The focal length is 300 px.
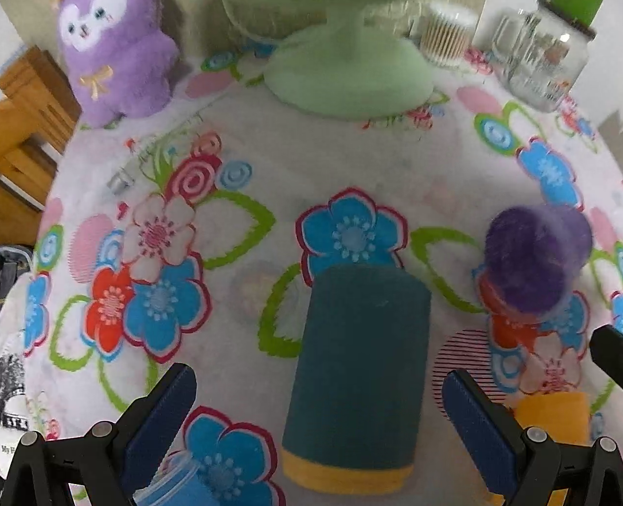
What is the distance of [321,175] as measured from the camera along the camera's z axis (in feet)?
0.727

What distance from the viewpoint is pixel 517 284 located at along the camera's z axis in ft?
0.528

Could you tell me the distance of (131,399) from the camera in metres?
0.166

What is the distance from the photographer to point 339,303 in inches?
5.48

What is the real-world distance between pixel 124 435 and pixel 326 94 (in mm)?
272

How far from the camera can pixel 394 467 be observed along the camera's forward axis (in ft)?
0.336

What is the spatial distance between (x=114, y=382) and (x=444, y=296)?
0.795 feet

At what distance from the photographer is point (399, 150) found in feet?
0.750

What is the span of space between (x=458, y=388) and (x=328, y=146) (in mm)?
200

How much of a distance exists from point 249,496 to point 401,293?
0.158 metres

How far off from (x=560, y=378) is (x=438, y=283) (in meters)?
0.130

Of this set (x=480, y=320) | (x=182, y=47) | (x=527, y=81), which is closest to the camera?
(x=480, y=320)

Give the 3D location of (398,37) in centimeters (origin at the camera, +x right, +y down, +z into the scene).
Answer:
(9.7, -25.1, 26.9)

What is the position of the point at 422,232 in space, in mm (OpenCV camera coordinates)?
(78, -15, 200)

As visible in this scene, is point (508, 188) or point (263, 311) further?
point (508, 188)

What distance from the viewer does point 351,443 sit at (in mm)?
106

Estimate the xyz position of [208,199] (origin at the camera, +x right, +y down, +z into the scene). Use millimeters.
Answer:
(-80, -43, 220)

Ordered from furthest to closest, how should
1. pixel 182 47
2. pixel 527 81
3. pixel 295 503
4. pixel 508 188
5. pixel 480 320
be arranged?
pixel 182 47, pixel 527 81, pixel 508 188, pixel 480 320, pixel 295 503

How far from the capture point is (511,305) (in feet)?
0.551

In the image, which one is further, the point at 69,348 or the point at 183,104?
the point at 183,104

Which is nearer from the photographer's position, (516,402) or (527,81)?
(516,402)

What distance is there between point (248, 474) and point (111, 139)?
34.5cm

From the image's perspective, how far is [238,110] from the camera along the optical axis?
0.846 ft
